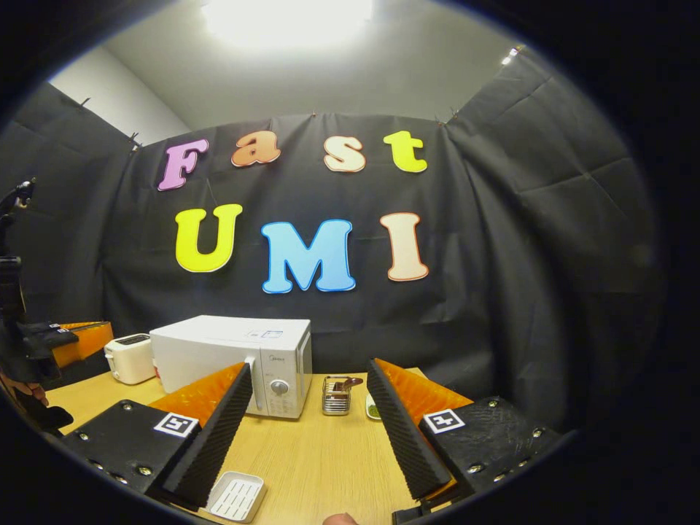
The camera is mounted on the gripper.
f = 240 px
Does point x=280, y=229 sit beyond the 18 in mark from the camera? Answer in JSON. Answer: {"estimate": true}
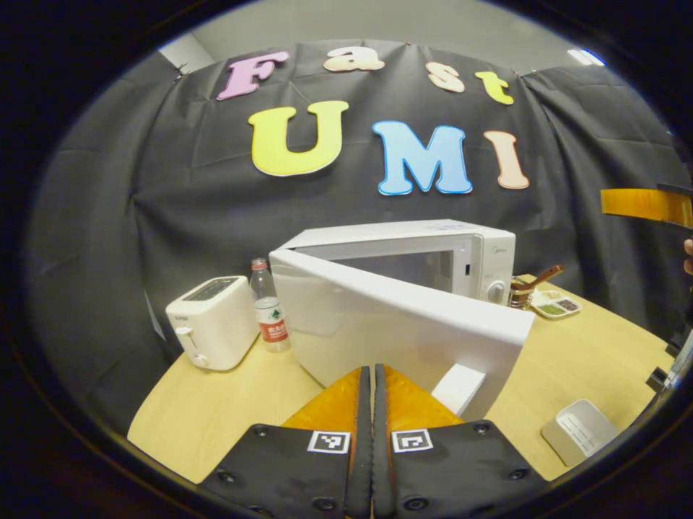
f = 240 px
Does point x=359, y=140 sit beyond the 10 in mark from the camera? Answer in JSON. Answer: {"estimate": true}
